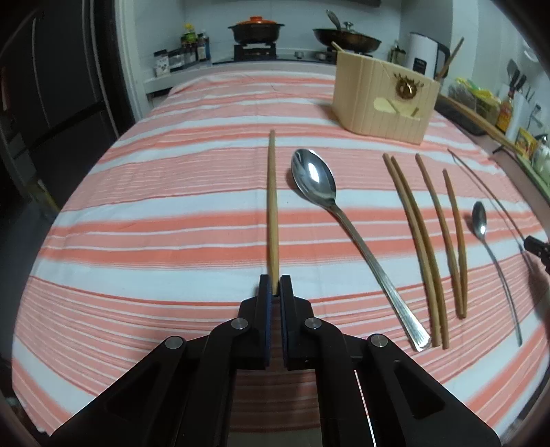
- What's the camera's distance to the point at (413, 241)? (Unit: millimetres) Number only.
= 156
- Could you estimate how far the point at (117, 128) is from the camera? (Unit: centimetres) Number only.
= 59.5
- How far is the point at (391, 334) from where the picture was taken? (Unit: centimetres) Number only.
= 10.8
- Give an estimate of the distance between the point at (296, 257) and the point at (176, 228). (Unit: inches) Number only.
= 4.0
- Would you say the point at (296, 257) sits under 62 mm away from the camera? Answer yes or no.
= no
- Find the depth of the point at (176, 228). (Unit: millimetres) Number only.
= 166
